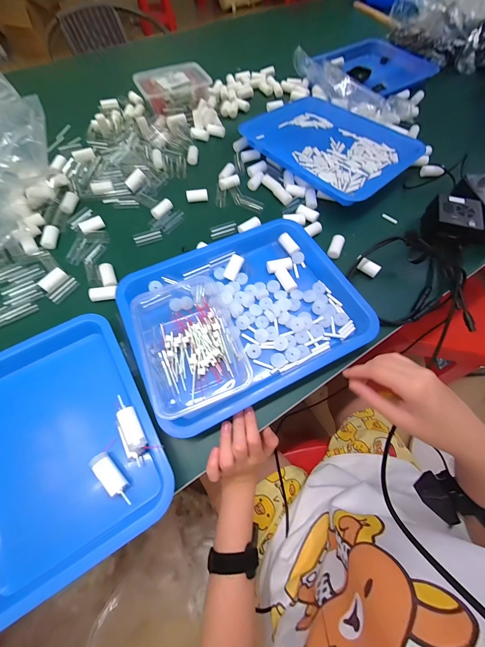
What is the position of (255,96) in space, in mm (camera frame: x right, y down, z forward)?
(34, -619, 693)

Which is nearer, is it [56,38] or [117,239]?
[117,239]

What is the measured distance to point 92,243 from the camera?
453 mm

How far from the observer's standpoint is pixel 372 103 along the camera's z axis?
0.603 meters

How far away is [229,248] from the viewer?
44.8cm

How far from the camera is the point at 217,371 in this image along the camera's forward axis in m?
0.357

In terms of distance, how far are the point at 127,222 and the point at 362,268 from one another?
1.447 feet

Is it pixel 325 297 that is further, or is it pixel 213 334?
pixel 325 297

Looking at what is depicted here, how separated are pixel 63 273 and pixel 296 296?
0.387 m

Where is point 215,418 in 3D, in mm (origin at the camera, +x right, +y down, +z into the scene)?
(-34, 119, 318)

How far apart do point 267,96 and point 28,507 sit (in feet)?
3.294

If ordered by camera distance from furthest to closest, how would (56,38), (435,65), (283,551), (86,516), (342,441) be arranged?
(56,38)
(435,65)
(342,441)
(283,551)
(86,516)

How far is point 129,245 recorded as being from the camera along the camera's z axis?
1.537ft

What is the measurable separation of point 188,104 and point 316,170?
0.390m

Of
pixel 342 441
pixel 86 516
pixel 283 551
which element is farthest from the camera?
pixel 342 441

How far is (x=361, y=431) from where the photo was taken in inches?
22.67

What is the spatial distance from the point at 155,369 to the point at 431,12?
4.014 ft

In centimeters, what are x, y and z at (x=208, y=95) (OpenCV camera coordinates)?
(-8.7, -58.0, 64.7)

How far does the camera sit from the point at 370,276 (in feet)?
1.432

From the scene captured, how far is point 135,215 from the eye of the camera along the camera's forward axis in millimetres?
499

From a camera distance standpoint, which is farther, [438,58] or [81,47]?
[81,47]

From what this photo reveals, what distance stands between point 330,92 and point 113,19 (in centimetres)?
122.9

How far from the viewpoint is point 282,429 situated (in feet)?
2.866
